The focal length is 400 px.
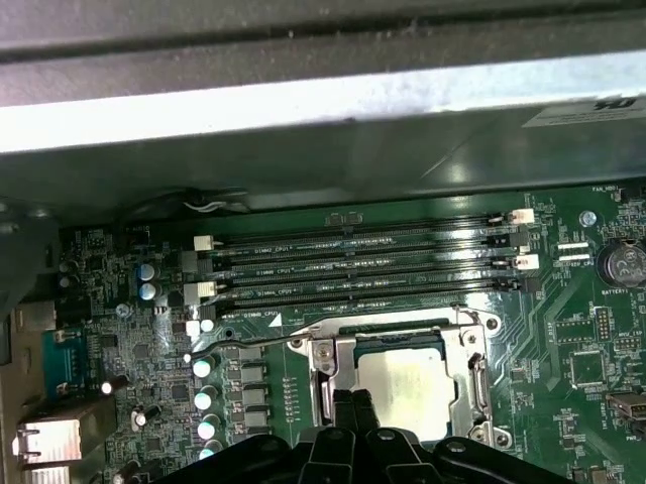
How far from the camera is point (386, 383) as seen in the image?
18.2 centimetres

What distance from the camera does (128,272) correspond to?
0.19 m

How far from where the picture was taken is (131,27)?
0.141ft

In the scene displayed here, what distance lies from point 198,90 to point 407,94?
0.02 m

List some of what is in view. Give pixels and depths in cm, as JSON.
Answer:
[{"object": "cpu", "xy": [409, 387], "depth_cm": 18.2}, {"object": "open computer case wall", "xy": [304, 101], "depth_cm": 4.5}, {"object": "thin metal lever", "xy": [253, 343], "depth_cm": 17.3}]

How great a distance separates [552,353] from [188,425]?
0.18m

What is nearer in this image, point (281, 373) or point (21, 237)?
point (21, 237)

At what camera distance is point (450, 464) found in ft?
0.32

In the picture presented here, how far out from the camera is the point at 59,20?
0.140 feet

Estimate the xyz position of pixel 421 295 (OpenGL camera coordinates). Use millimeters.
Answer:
(47, -23, -190)

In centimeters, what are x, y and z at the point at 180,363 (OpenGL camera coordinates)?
(-6.9, -5.6, -19.0)

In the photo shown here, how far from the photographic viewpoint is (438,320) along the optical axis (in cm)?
18.9

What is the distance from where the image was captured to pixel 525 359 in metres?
0.19

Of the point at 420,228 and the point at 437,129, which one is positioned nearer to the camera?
the point at 437,129

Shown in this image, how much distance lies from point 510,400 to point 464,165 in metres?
0.12

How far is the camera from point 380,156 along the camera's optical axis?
11.8 cm
